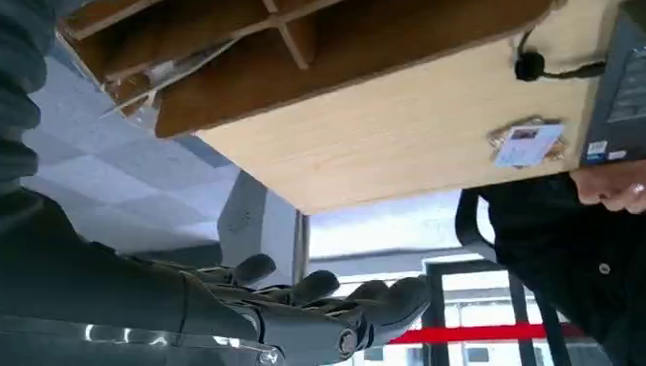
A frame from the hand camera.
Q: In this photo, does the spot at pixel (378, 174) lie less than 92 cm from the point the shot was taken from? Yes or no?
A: yes
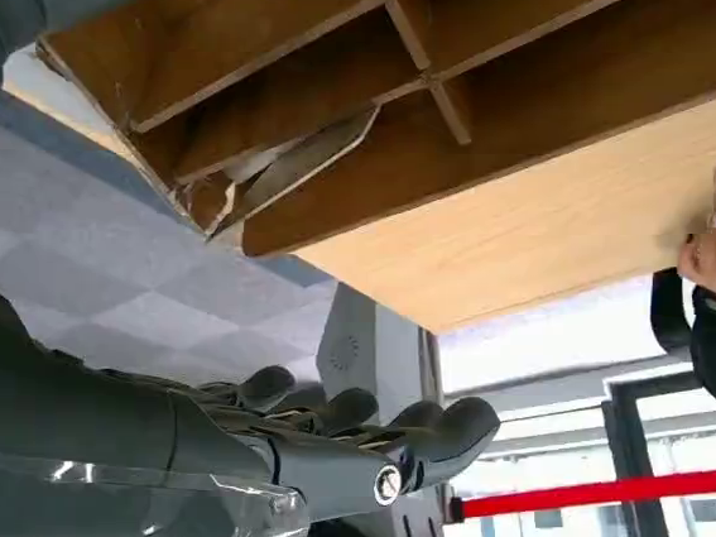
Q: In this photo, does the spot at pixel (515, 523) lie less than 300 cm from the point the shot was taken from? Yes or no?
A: no
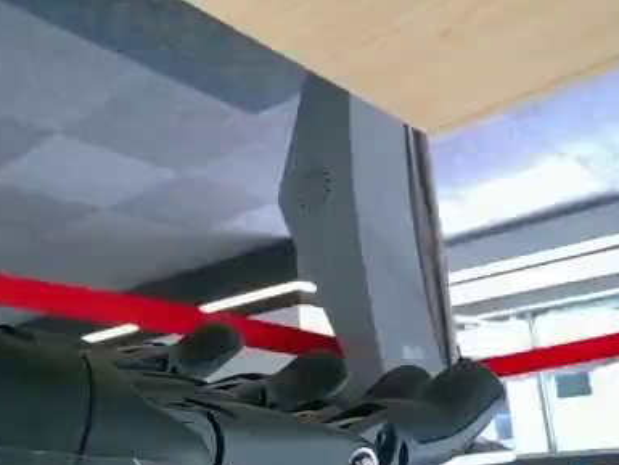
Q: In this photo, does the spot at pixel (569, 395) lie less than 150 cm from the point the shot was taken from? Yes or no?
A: no
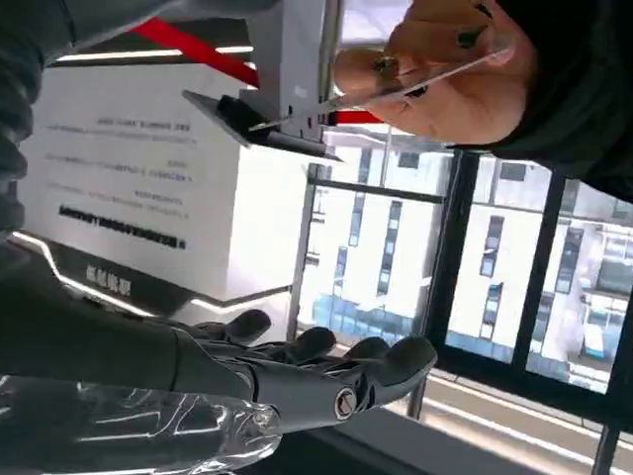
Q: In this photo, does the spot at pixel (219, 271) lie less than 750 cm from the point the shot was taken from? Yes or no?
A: yes
